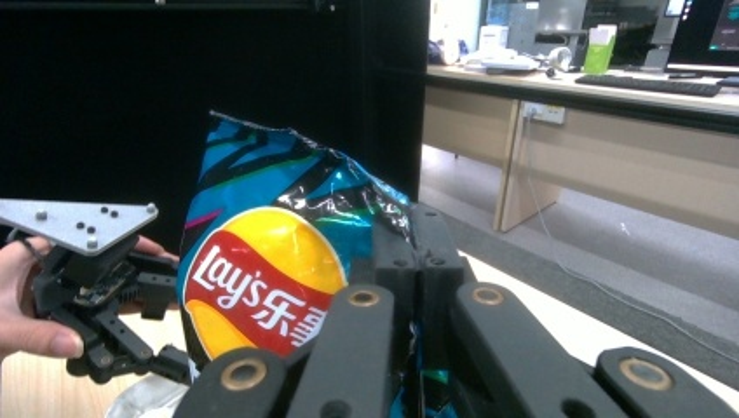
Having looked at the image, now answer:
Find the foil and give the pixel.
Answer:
(262, 262)

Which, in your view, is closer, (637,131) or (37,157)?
(37,157)

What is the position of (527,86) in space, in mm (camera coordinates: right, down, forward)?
(452, -355, 1081)

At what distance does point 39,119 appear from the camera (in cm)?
96.4

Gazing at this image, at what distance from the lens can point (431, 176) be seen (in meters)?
2.487

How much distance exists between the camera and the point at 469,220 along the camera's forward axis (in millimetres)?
1964

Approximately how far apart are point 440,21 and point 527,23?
181.9cm

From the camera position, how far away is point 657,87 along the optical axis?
126.9cm

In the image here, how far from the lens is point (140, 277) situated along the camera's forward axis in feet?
0.979

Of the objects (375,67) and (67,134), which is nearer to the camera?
(67,134)

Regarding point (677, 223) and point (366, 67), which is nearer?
point (366, 67)

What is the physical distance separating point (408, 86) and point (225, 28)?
64.0 centimetres

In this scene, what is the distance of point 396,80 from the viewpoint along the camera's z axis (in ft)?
4.662

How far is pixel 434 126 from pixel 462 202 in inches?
19.04

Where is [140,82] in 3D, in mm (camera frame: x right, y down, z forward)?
(-651, -363, 1070)

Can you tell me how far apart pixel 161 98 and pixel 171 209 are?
354 mm

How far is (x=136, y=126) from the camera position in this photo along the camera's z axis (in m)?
1.099

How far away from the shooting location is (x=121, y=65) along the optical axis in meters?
1.028
